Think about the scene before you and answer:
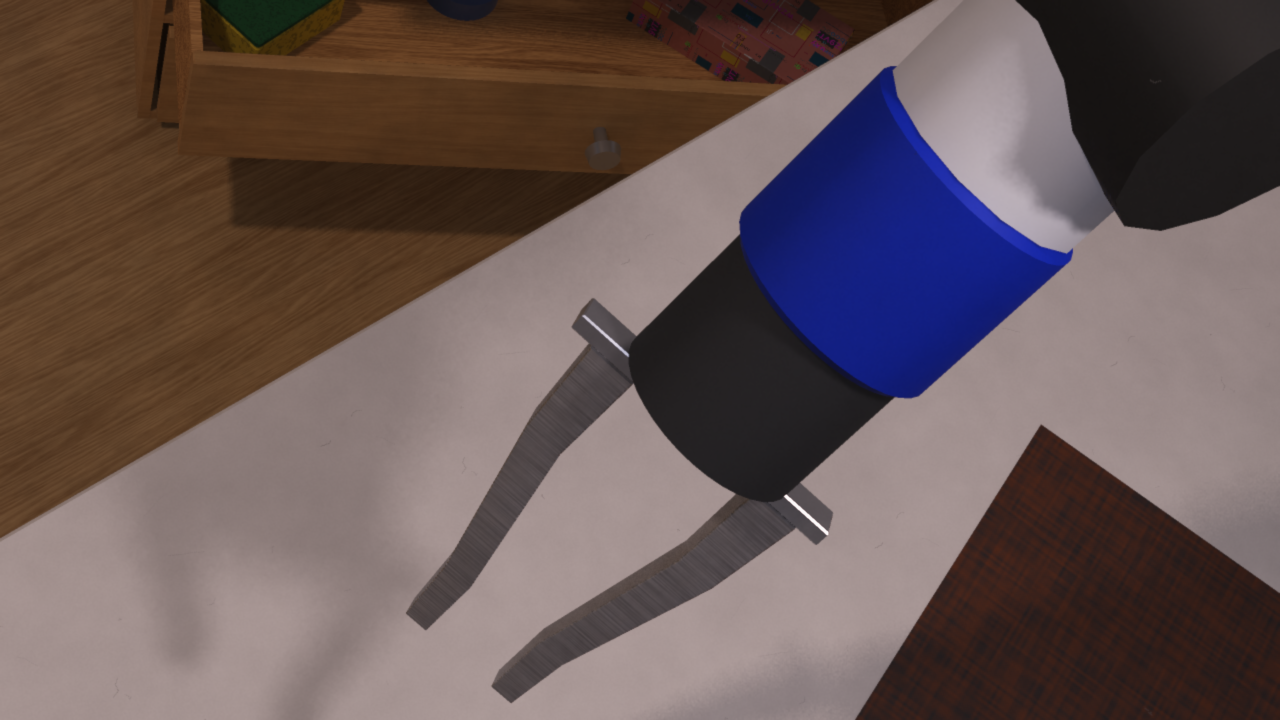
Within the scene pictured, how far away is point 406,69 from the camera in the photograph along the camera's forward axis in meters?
1.506

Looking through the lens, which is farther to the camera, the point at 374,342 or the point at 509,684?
the point at 374,342

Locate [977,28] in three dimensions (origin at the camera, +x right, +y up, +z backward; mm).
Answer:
(88, 86, -549)

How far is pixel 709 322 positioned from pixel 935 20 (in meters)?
0.518

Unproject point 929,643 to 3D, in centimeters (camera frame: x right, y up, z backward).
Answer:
(12.0, -11.8, -87.8)

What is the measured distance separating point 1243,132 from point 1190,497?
0.456 meters

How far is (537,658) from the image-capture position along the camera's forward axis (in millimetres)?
672

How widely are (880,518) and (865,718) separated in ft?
0.307

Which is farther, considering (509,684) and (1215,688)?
(1215,688)

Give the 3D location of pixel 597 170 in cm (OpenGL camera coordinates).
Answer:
(-3.3, 14.7, -164.2)

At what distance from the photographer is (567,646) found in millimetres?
667

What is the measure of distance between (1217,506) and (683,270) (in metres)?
0.265

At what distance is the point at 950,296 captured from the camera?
22.19 inches

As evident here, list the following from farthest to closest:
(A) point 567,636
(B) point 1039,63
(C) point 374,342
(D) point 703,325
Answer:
(C) point 374,342 > (A) point 567,636 > (D) point 703,325 > (B) point 1039,63

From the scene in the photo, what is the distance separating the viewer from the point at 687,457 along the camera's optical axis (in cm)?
60.1

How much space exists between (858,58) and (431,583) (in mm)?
465

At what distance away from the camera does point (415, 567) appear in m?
0.831

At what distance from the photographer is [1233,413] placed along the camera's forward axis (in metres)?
0.990

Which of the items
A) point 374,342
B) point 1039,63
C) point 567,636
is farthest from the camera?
point 374,342

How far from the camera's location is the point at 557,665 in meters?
0.671

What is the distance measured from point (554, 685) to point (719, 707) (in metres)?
0.067

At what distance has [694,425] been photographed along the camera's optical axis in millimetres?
597
